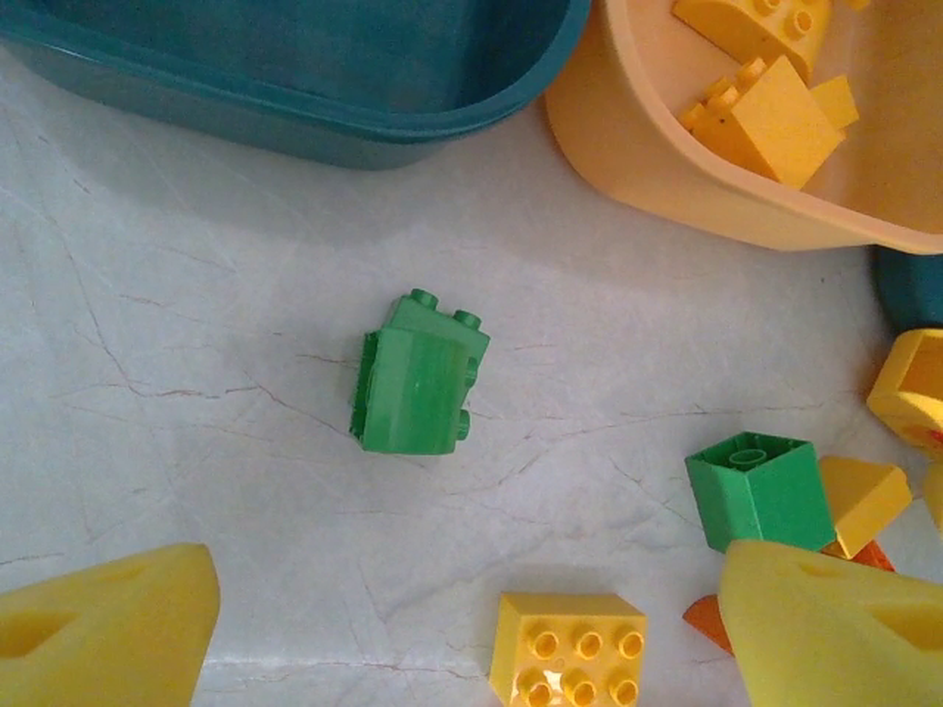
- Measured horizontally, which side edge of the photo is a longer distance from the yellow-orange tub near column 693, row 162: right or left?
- Left.
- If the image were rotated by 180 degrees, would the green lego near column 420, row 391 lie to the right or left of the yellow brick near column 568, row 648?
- Right.
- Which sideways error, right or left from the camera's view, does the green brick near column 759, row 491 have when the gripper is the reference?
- Right.
